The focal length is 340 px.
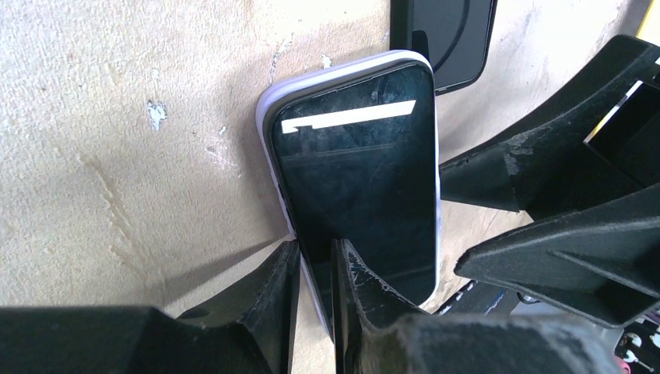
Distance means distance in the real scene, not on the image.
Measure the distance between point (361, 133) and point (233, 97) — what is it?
0.161 ft

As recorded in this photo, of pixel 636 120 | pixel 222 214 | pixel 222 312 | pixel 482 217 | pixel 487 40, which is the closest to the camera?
pixel 222 312

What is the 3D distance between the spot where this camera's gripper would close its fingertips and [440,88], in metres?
0.109

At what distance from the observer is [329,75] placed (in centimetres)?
12.4

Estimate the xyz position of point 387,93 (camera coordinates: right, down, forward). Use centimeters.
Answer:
(2.0, -3.6, 12.6)

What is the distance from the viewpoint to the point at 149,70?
10.2 cm

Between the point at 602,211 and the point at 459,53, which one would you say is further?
the point at 459,53

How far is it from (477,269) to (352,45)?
10.9 centimetres

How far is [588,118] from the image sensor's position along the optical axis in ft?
0.538

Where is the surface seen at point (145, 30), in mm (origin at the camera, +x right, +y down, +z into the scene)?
(-56, -47, 98)

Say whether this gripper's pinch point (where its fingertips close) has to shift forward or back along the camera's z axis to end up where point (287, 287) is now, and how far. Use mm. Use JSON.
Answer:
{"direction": "back", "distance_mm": 41}

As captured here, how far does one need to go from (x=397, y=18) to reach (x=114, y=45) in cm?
11.5

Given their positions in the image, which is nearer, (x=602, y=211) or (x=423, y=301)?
(x=602, y=211)

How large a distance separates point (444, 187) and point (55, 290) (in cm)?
16.7

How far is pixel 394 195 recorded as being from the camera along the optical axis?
5.93 inches

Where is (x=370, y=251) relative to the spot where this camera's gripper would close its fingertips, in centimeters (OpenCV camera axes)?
(2.5, 0.4, 1.3)

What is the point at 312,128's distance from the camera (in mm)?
121

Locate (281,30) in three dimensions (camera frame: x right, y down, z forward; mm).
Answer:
(-20, -60, 125)

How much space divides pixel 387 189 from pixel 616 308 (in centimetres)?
11.2

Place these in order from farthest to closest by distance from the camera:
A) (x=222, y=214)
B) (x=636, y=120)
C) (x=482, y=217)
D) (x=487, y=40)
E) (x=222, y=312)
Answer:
(x=482, y=217) > (x=487, y=40) > (x=636, y=120) > (x=222, y=214) > (x=222, y=312)

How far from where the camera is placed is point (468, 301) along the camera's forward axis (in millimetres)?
344

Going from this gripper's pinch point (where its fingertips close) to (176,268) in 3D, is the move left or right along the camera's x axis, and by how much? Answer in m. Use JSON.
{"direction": "left", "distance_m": 0.054}

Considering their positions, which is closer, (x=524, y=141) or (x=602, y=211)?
(x=602, y=211)

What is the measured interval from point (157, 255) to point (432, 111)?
0.396 ft

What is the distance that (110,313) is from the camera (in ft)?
0.109

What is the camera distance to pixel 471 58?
0.191 meters

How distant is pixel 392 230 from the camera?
16.0cm
